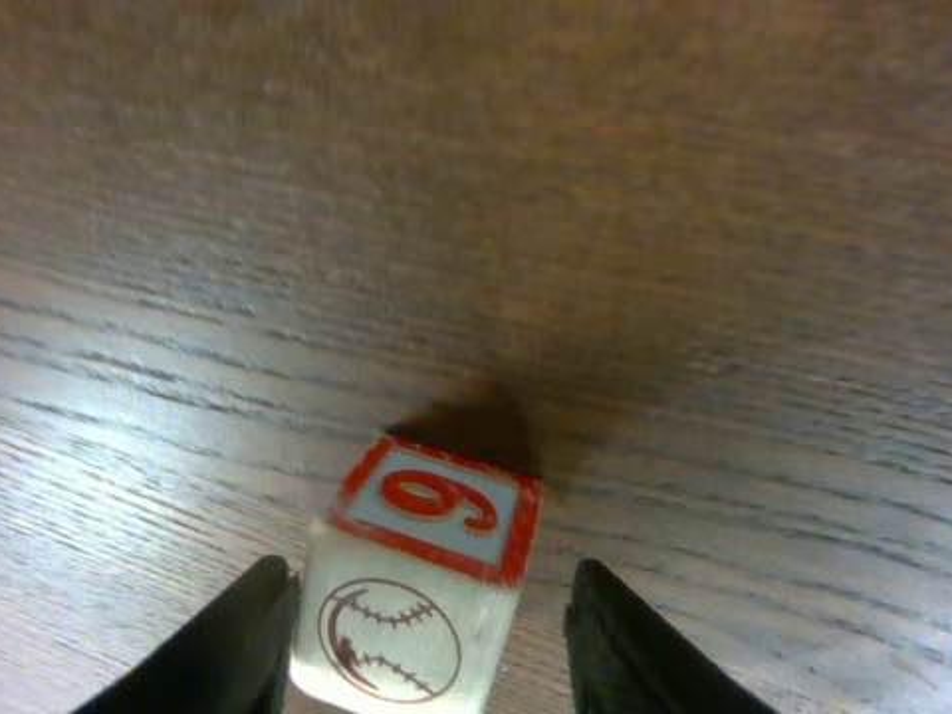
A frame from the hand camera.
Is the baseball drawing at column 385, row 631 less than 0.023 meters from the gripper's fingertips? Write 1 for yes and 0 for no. 1
